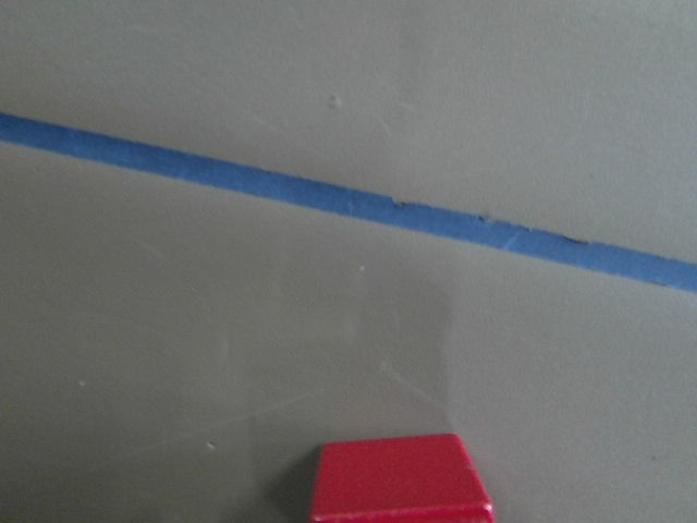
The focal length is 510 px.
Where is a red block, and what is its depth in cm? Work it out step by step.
Location: (417, 478)
Edges: (317, 478), (478, 478)
Size in pixels = 478 - 317 = 161 px
Physical size: about 4.9 cm
Distance from the camera = focal length * physical size / size in pixels = 510 * 4.9 / 161 = 15.5 cm
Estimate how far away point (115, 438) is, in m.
0.184
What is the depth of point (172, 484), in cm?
18.5
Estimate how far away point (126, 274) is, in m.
0.180
